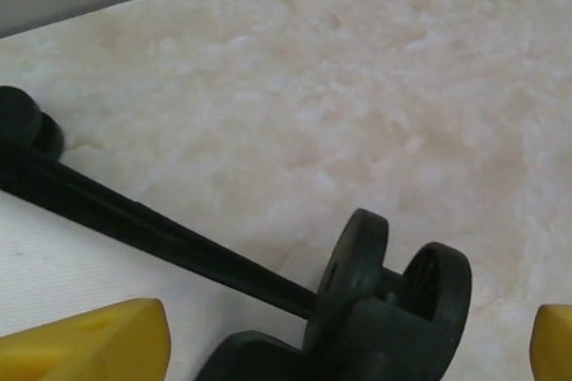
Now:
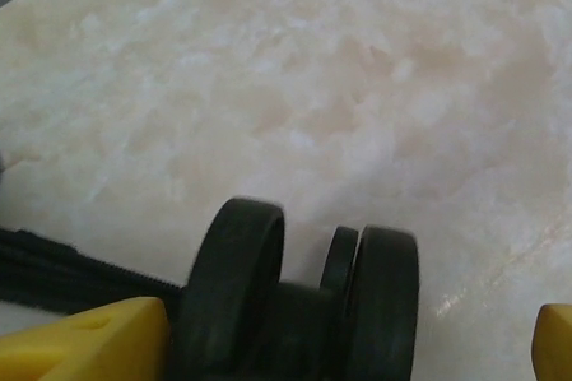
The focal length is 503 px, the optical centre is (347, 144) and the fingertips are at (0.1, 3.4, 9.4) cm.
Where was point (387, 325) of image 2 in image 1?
[455, 296]
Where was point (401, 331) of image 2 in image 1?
[461, 307]
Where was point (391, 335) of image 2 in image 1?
[456, 305]
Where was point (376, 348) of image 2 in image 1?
[449, 313]
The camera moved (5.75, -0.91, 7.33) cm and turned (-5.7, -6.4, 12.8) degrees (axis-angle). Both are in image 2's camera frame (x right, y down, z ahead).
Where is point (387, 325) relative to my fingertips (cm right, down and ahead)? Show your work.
Same point in image 1: (455, 296)
Lens distortion: small
Without the rotation = (455, 296) rotated by (5.7, 6.4, -12.8) degrees = (538, 213)
Shift in x = 538 - 387 = 151 px
Pixels from centre = 538 - 347 = 191 px
Depth = (focal length * move right - pixels from centre * move ahead) / shift = (503 * 5.75 - 191 * 7.33) / 151 = (2892.25 - 1400.03) / 151 = 1492.22 / 151 = 9.9 cm
Right of the camera = (x - centre x) * depth / focal length = (387 - 347) * 9.9 / 503 = 0.8 cm
Down from the camera = (y - centre y) * depth / focal length = (325 - 144) * 9.9 / 503 = 3.6 cm
Offset = (right, down, depth) - fingertips = (0.8, 3.6, 9.9) - (0.1, 3.4, 9.4) = (0.7, 0.2, 0.5) cm
Between the fingers? yes
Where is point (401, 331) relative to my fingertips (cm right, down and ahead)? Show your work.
Same point in image 1: (461, 307)
Lens distortion: small
Without the rotation = (461, 307) rotated by (5.7, 6.4, -12.8) degrees = (546, 223)
Shift in x = 546 - 401 = 145 px
Pixels from centre = 546 - 347 = 199 px
Depth = (focal length * move right - pixels from centre * move ahead) / shift = (503 * 5.75 - 199 * 7.33) / 145 = (2892.25 - 1458.67) / 145 = 1433.58 / 145 = 9.9 cm
Right of the camera = (x - centre x) * depth / focal length = (401 - 347) * 9.9 / 503 = 1.1 cm
Down from the camera = (y - centre y) * depth / focal length = (331 - 144) * 9.9 / 503 = 3.7 cm
Offset = (right, down, depth) - fingertips = (1.1, 3.7, 9.9) - (0.1, 3.4, 9.4) = (1.0, 0.3, 0.5) cm
Between the fingers? yes
